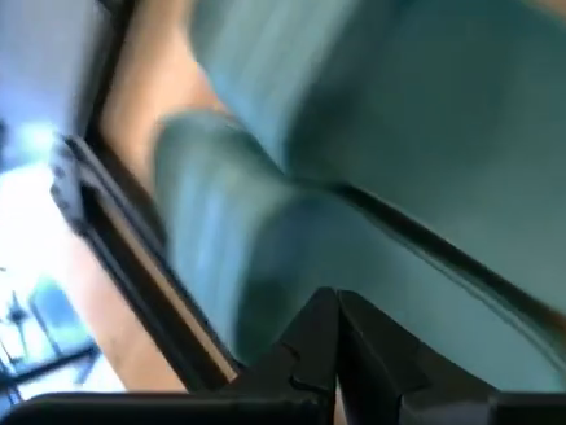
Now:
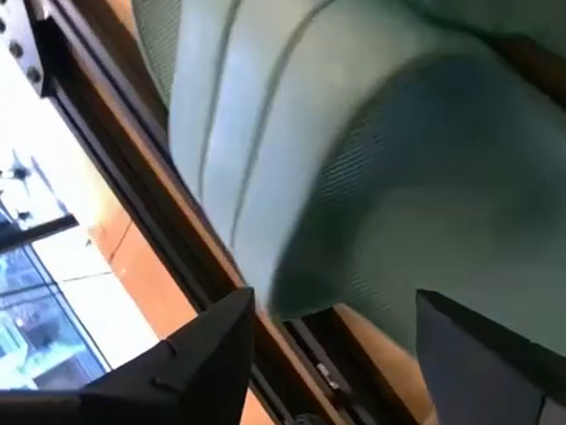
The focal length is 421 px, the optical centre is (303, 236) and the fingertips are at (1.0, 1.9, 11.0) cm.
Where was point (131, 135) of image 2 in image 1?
[141, 259]
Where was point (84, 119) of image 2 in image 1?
[109, 250]
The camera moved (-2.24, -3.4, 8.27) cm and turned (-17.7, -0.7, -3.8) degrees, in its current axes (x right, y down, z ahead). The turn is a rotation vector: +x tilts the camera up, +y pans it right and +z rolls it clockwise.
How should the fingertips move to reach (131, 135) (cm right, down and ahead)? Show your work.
Match in image 1: (141, 259)
Lens distortion: small
Without the rotation = (141, 259) rotated by (17.7, 0.7, 3.8) degrees = (144, 116)
Parallax in y = 116 - 135 = -19 px
Pixels from centre = 116 - 236 = -120 px
Depth = (focal length · move down - pixels from centre · move ahead) / parallax = (421 · (-3.4) - (-120) · 8.27) / (-19) = (-1431.4 - (-992.4)) / (-19) = -439 / (-19) = 23.1 cm
Right of the camera = (x - centre x) · depth / focal length = (131 - 303) · 23.1 / 421 = -9.4 cm
Down from the camera = (y - centre y) · depth / focal length = (135 - 236) · 23.1 / 421 = -5.5 cm
From the fingertips = (right, down, depth) - fingertips = (-9.4, -5.5, 23.1) - (1.0, 1.9, 11.0) = (-10.4, -7.4, 12.1) cm
Would the fingertips close on that exact spot? no
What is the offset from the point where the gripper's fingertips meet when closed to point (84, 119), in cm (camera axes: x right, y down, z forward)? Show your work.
Match in image 1: (109, 250)
Lens distortion: small
Without the rotation = (109, 250) rotated by (17.7, 0.7, 3.8) degrees = (111, 104)
Parallax in x = 111 - 84 = 27 px
Pixels from centre = 111 - 303 = -192 px
Depth = (focal length · move right - pixels from centre · move ahead) / parallax = (421 · (-2.24) - (-192) · 8.27) / 27 = (-943.04 - (-1587.84)) / 27 = 644.8 / 27 = 23.9 cm
Right of the camera = (x - centre x) · depth / focal length = (84 - 303) · 23.9 / 421 = -12.4 cm
Down from the camera = (y - centre y) · depth / focal length = (119 - 236) · 23.9 / 421 = -6.6 cm
From the fingertips = (right, down, depth) - fingertips = (-12.4, -6.6, 23.9) - (1.0, 1.9, 11.0) = (-13.4, -8.5, 12.9) cm
Would the fingertips close on that exact spot? no
